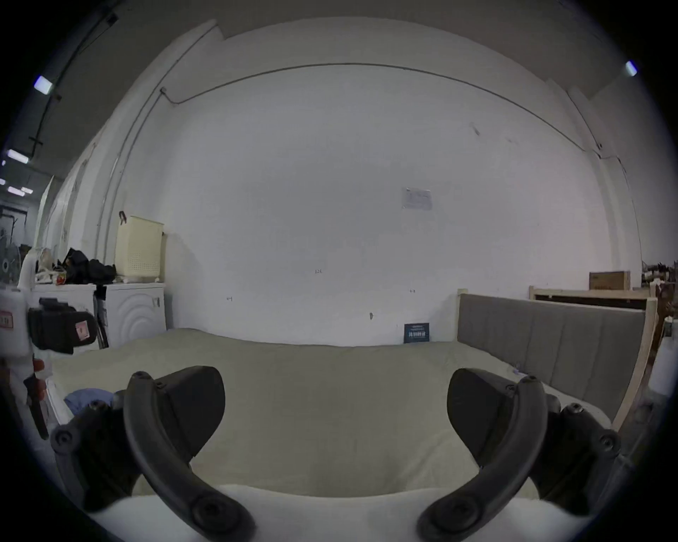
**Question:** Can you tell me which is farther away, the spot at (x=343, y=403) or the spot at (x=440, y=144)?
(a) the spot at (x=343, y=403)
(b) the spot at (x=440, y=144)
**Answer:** (b) the spot at (x=440, y=144)

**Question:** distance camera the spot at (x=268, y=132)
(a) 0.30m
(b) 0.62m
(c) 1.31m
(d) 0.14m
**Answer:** (c) 1.31m

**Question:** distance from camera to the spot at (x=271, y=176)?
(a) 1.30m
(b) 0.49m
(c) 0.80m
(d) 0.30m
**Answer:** (a) 1.30m

